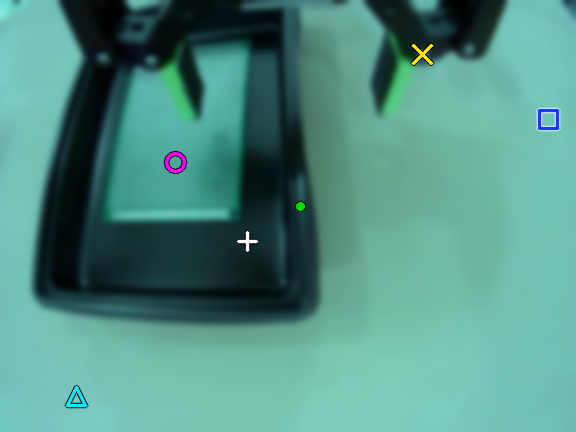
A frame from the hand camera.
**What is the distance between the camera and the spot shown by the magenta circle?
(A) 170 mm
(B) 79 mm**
A

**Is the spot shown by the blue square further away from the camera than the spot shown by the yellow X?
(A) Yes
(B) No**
A

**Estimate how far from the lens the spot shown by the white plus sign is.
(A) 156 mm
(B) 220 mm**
A

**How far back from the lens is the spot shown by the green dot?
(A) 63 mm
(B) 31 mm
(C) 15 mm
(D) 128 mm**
D

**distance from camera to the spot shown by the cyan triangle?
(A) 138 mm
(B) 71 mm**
A

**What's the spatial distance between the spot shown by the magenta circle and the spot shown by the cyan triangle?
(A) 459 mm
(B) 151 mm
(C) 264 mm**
B

